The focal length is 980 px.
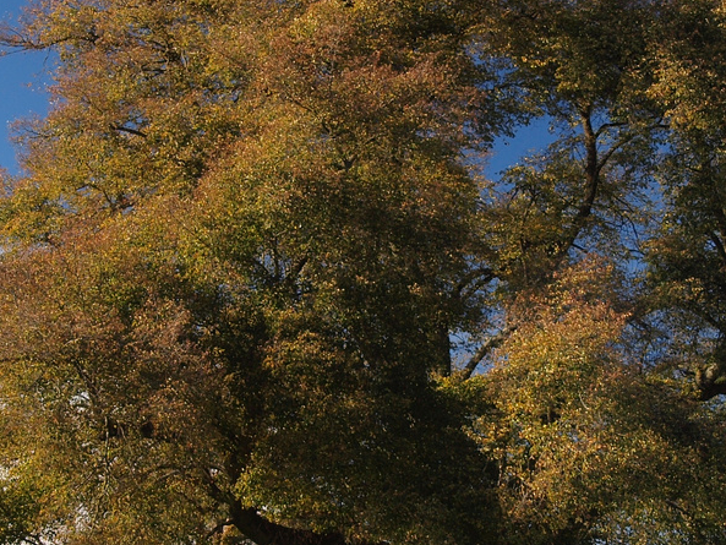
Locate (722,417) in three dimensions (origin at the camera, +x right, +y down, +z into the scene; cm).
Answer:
(671, 267, 1851)

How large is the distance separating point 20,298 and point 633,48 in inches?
573

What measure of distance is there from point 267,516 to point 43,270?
7022 mm

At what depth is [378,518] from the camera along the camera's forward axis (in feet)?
59.8

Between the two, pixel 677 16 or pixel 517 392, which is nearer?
pixel 517 392

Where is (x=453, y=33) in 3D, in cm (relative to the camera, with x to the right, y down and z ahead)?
(225, -598, 2443)

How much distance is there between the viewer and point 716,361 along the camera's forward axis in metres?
21.6

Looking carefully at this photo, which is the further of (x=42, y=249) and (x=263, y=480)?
(x=42, y=249)

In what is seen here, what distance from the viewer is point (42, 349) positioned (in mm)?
16867

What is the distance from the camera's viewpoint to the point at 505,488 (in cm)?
1819

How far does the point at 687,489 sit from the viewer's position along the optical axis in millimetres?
16720

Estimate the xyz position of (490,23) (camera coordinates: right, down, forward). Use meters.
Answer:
(3.12, -6.13, 24.04)

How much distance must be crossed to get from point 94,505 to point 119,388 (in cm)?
224

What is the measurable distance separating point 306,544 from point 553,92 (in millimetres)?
12191

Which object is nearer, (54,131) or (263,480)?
(263,480)

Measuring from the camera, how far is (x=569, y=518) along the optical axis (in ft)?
61.1

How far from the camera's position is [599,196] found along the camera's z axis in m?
24.8

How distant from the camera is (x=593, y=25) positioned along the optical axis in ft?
76.5

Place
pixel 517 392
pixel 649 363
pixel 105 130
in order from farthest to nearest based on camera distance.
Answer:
1. pixel 105 130
2. pixel 649 363
3. pixel 517 392

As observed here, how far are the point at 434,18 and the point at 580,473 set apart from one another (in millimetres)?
12501

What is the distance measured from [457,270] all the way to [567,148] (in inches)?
214

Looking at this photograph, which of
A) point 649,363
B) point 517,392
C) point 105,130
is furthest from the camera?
point 105,130

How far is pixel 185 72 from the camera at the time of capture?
82.5ft
